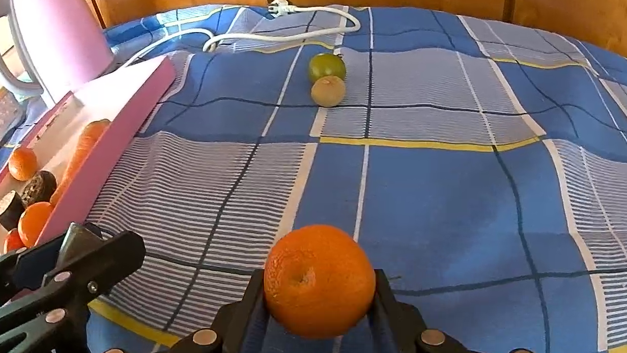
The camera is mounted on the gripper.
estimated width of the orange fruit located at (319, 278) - 3.7 centimeters.
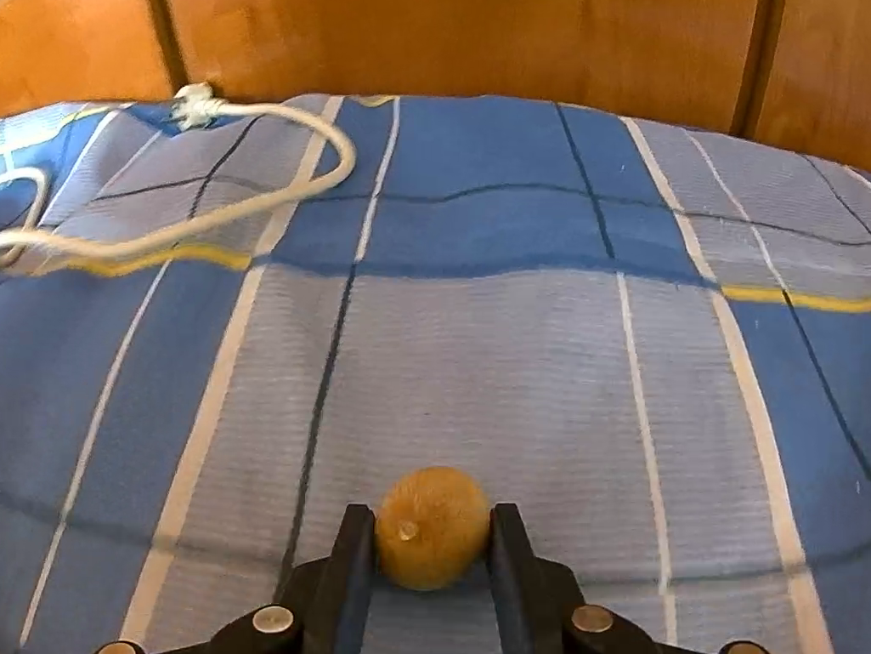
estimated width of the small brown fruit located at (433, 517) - 2.4 centimeters.
